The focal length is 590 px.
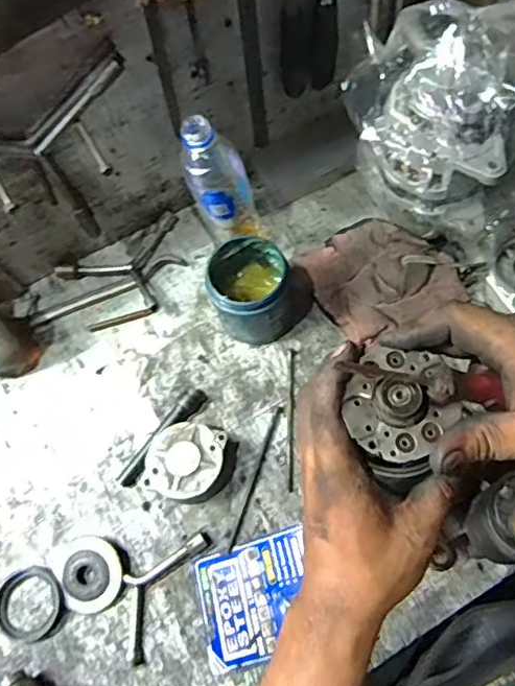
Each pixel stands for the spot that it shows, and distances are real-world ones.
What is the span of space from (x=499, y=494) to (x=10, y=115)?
1.737 ft

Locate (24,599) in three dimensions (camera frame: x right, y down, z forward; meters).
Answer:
(-0.233, 0.260, 0.627)

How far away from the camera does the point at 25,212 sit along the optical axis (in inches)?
27.16

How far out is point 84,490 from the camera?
26.24 inches

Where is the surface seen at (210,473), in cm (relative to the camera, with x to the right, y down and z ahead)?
(-4.7, 13.5, 62.2)

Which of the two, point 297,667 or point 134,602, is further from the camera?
point 134,602

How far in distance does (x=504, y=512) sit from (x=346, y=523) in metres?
0.10

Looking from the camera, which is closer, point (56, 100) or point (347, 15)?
point (56, 100)

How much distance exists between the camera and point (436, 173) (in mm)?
636

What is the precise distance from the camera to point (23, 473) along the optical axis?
68.6cm

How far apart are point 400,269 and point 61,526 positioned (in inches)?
18.49

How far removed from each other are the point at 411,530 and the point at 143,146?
1.719ft

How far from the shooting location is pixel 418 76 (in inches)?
22.62

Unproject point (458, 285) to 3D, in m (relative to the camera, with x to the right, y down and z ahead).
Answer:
(0.240, -0.069, 0.691)

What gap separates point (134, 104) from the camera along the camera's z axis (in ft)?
2.08

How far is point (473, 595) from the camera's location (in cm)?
57.5

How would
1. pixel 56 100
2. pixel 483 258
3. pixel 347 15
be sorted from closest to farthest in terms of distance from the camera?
pixel 56 100, pixel 347 15, pixel 483 258

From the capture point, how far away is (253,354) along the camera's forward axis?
708 millimetres

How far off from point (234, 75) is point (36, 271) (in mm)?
343

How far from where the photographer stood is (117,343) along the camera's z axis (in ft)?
2.42

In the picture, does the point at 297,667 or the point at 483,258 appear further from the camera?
the point at 483,258

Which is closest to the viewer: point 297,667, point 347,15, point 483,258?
point 297,667

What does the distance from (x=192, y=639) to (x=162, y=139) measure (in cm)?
53.3
